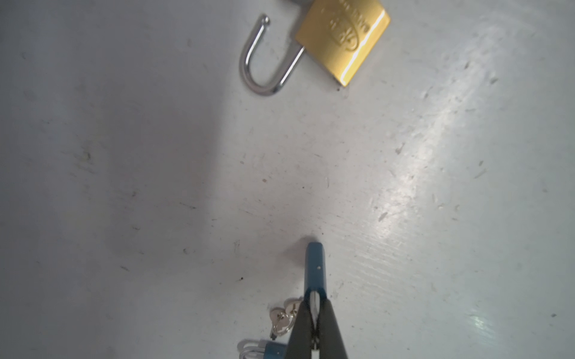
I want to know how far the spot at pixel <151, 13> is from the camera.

The spot at pixel <151, 13> appears at a camera distance of 3.1 in.

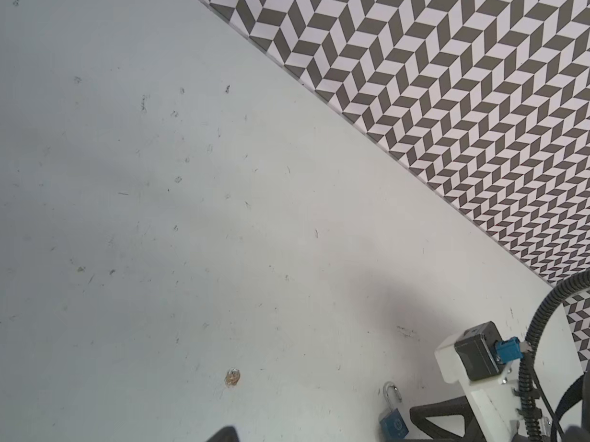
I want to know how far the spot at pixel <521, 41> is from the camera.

The spot at pixel <521, 41> appears at a camera distance of 15.5 in.

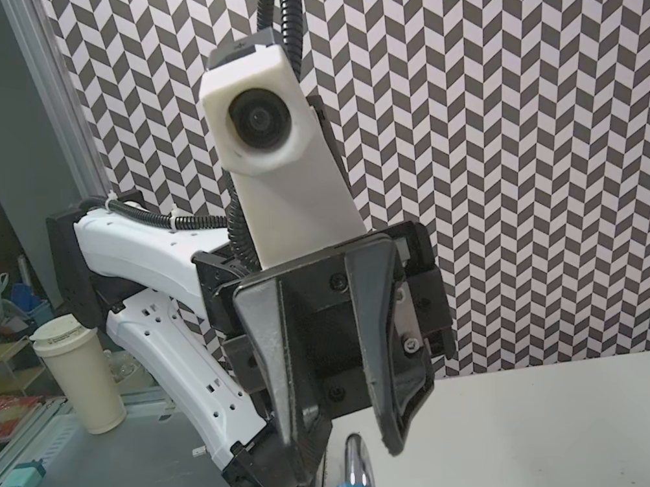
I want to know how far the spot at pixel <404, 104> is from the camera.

The spot at pixel <404, 104> appears at a camera distance of 25.2 in.

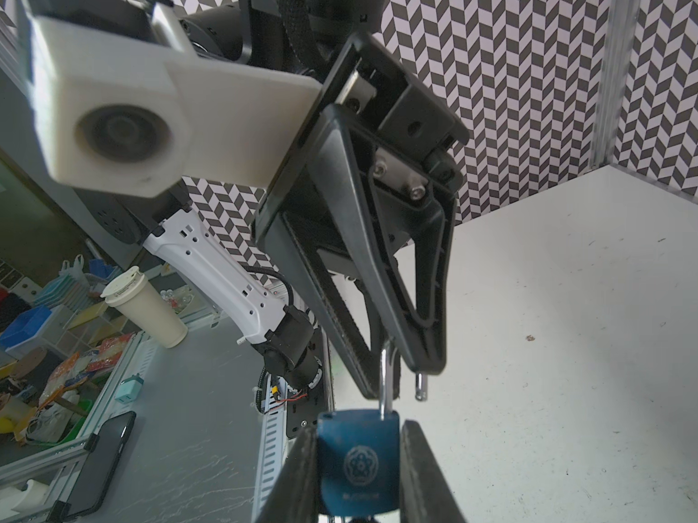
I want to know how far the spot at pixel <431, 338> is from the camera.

The spot at pixel <431, 338> appears at a camera distance of 4.0 in.

